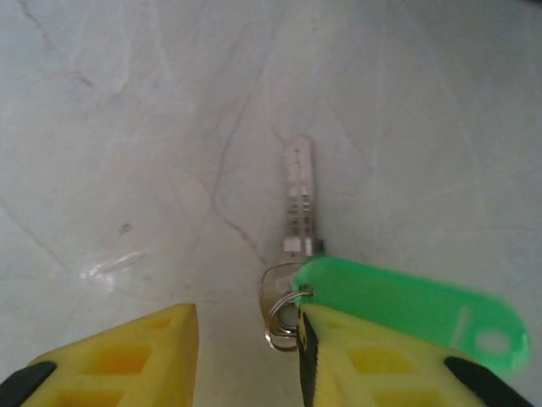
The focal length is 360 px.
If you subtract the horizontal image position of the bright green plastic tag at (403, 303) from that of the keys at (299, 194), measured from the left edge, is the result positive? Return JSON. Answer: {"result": "no"}
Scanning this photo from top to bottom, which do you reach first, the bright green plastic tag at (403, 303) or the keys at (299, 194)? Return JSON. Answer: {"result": "the keys"}
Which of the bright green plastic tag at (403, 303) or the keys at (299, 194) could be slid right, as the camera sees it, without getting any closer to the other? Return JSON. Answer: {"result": "the bright green plastic tag"}
